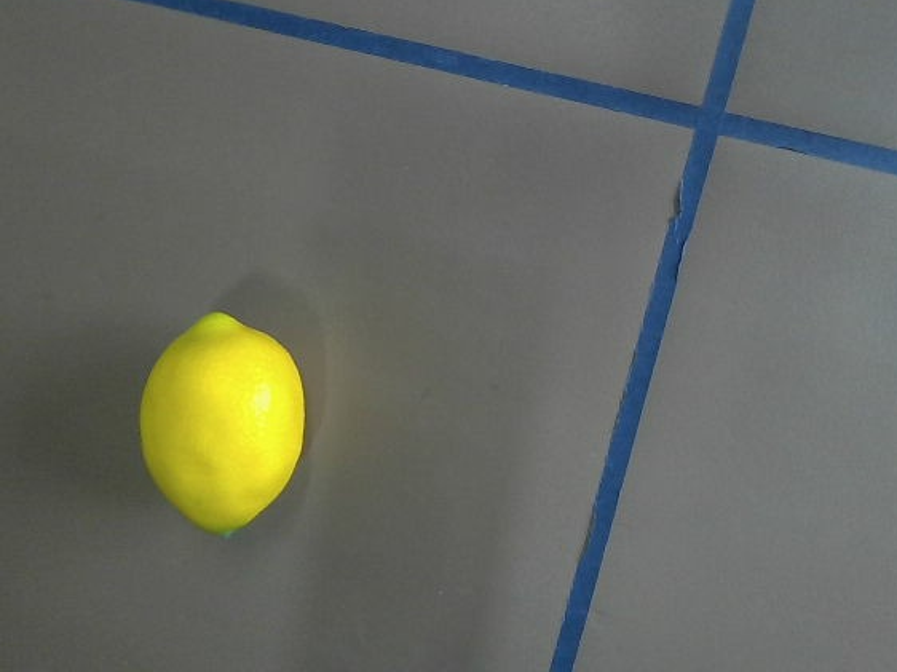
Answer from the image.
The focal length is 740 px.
Confirm or deny: the bright yellow oval lemon is wider than 1 in.
A. Yes B. No

A.

